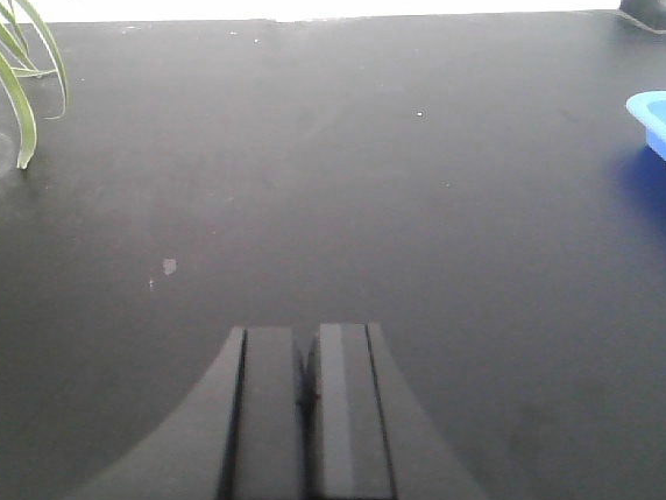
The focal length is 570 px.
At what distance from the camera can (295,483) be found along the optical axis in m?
0.079

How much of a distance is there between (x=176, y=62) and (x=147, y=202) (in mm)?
279

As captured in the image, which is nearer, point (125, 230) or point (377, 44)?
point (125, 230)

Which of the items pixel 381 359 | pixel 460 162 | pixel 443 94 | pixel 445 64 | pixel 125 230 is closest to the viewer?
pixel 381 359

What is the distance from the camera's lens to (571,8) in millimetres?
764

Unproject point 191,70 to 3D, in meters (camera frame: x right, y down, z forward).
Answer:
(-0.150, -0.190, 0.596)

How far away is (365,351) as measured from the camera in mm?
105

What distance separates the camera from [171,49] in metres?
0.646

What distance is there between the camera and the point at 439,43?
665 mm

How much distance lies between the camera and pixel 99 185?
0.413m

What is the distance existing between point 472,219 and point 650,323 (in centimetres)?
11.9

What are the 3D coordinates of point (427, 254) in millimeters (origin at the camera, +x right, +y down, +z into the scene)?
(58, 3, 358)

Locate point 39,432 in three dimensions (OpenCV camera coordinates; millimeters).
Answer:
(-128, 80, 251)

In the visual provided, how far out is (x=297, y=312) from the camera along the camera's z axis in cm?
31.5

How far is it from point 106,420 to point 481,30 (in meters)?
0.627

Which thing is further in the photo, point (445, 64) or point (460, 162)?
point (445, 64)

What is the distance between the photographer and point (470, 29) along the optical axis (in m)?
0.705

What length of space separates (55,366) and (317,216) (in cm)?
18.4

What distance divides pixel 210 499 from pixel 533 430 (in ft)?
0.730

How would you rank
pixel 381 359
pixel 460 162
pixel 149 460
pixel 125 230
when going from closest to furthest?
pixel 149 460
pixel 381 359
pixel 125 230
pixel 460 162

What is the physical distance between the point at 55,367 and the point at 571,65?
1.857 feet

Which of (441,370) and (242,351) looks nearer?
(242,351)

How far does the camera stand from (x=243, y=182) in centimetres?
42.2
